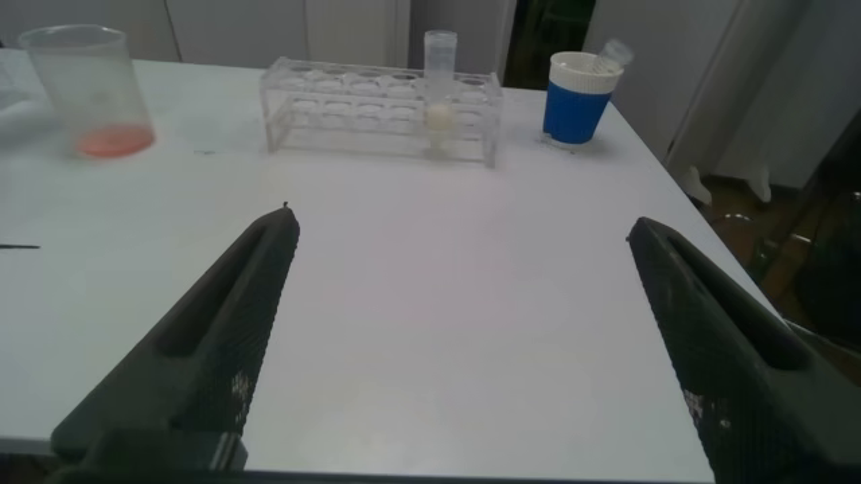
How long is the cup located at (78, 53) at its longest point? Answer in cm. about 12.1 cm
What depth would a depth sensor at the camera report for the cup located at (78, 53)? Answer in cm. about 36.7 cm
